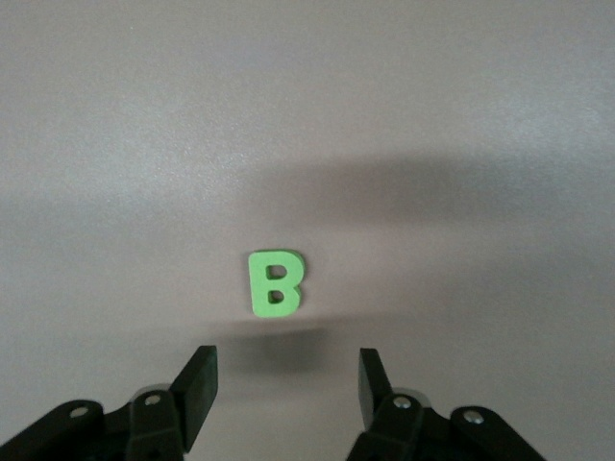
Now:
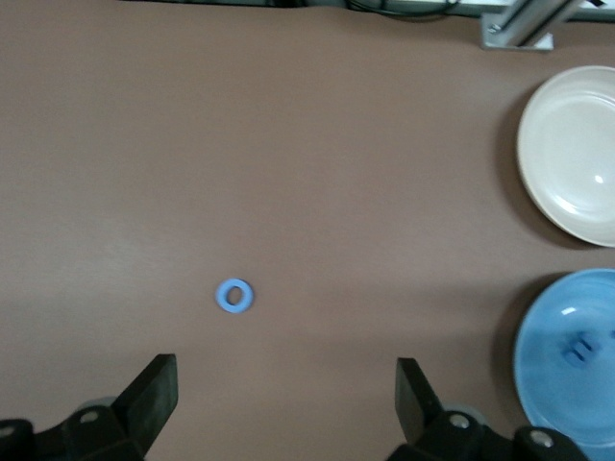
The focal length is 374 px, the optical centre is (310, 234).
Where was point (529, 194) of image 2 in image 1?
out of view
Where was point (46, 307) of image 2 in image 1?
[292, 152]
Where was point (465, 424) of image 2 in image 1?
on the gripper
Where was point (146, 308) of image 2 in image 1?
[494, 147]
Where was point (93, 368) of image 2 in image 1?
[394, 268]
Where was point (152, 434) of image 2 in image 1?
on the gripper
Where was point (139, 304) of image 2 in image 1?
[480, 139]
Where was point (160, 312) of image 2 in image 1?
[524, 154]
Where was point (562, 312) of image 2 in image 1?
out of view
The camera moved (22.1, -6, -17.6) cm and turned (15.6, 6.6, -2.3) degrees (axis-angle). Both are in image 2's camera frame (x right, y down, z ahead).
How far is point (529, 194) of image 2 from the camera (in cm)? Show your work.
In image 1: out of view, so can't triangulate
Estimated depth: about 39.4 cm
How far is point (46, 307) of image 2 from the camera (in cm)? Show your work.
In image 1: (292, 152)
Lens distortion: small
Without the rotation = (292, 152) rotated by (-15.6, -6.6, 2.3) degrees = (250, 253)
Parallax in x = 250 - 46 = 204 px
Pixels from centre = 250 - 310 = -60 px
Depth = (focal length * move right - pixels from centre * move ahead) / parallax = (374 * 22.1 - (-60) * (-17.6)) / 204 = (8265.4 - 1056) / 204 = 7209.4 / 204 = 35.3 cm
